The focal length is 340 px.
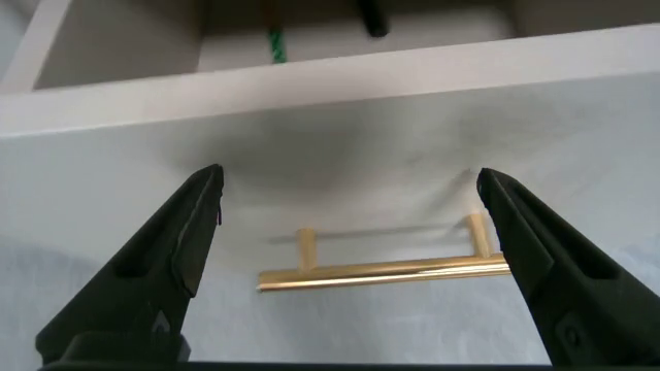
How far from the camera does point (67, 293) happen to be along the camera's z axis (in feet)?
2.316

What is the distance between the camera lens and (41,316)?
69.6cm

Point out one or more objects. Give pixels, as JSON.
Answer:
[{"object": "utensil", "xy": [372, 15]}, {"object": "handle", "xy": [382, 272]}]

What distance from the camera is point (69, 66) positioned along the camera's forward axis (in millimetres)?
165

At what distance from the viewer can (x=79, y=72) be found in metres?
0.173
